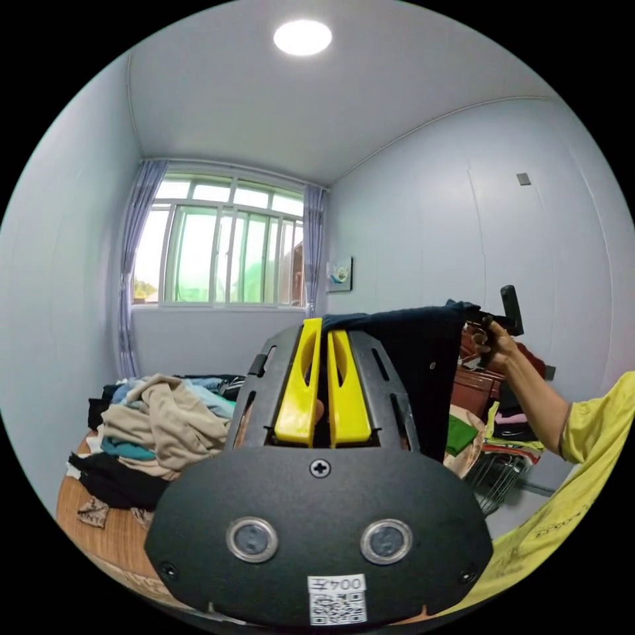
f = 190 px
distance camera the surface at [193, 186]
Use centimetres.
207.2 cm

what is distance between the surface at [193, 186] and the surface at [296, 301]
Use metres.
2.805 m

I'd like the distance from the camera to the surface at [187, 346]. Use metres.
2.327 m

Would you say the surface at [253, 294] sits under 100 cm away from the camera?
No

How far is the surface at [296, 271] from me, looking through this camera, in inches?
136.9 in

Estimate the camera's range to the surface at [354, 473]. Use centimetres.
4.6 cm

